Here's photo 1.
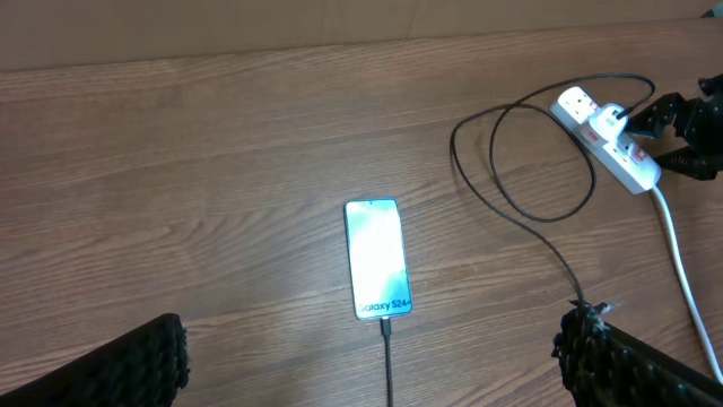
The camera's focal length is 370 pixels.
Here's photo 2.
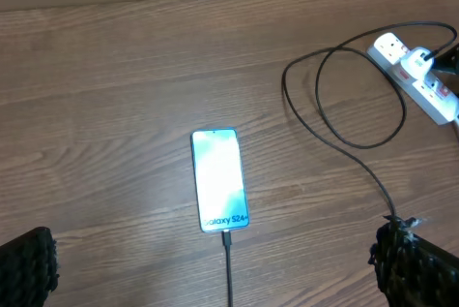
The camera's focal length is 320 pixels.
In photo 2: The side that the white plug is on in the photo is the right.
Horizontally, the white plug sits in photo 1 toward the right.
